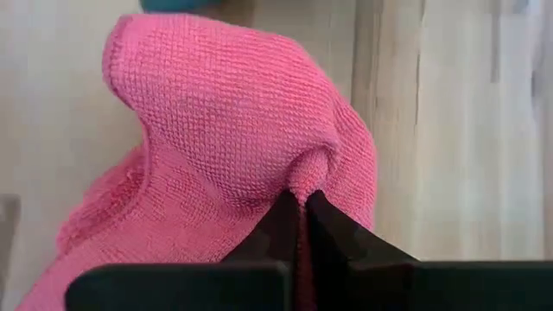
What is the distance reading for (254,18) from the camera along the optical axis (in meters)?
0.159

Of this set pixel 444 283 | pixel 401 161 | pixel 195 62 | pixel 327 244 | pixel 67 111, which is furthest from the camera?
pixel 401 161

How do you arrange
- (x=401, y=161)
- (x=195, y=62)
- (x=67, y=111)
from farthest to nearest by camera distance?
(x=401, y=161) > (x=67, y=111) > (x=195, y=62)

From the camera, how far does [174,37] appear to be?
9.2cm

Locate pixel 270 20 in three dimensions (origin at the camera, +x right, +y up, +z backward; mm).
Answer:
(-3, 79, -163)

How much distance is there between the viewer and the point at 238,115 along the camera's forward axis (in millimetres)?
95

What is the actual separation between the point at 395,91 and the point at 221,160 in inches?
5.79

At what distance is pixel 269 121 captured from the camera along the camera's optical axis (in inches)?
3.79

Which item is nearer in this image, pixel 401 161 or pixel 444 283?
pixel 444 283

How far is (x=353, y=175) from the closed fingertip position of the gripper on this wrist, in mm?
23

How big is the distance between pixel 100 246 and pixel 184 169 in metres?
0.041

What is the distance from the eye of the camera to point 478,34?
236 millimetres

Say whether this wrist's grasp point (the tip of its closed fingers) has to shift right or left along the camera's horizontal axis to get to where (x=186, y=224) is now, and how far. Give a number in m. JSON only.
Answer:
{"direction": "left", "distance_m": 0.044}

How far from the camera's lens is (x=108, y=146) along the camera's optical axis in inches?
4.97

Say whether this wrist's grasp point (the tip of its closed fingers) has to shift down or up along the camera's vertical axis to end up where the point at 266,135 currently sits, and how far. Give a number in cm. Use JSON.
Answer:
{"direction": "up", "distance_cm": 2.6}

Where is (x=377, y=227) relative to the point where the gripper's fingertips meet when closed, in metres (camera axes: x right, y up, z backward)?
(0.054, -0.027, -0.069)

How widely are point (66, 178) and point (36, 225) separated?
2.1cm

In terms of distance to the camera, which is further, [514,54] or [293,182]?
[514,54]

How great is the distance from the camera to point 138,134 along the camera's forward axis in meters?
0.132

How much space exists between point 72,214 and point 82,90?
55mm

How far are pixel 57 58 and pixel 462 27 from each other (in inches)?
10.99

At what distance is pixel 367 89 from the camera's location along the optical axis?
0.608 ft

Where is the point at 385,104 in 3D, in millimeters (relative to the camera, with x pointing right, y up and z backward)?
(75, 35, -190)

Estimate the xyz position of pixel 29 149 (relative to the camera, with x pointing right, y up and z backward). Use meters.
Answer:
(-0.102, 0.002, -0.115)

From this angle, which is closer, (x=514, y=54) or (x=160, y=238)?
(x=160, y=238)

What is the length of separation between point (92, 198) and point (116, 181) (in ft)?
0.042

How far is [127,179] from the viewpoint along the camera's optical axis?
0.112m
